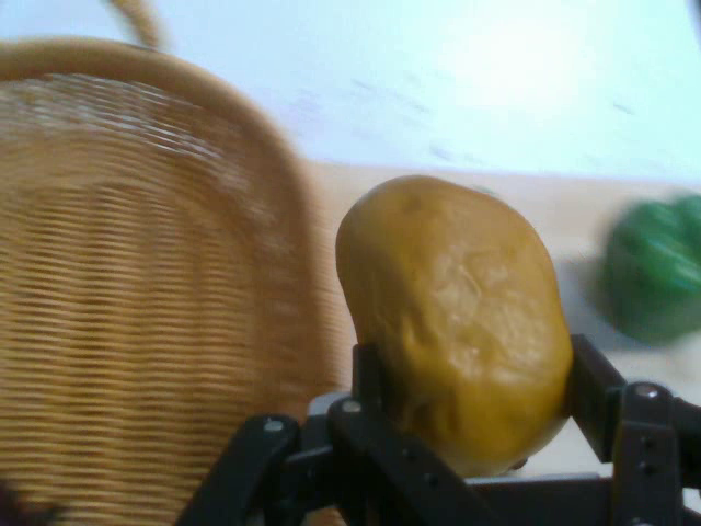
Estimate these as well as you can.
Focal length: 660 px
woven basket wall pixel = (131, 285)
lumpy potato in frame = Yes
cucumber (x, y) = Not in view
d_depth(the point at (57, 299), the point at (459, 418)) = 185 millimetres
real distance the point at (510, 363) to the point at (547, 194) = 304 millimetres
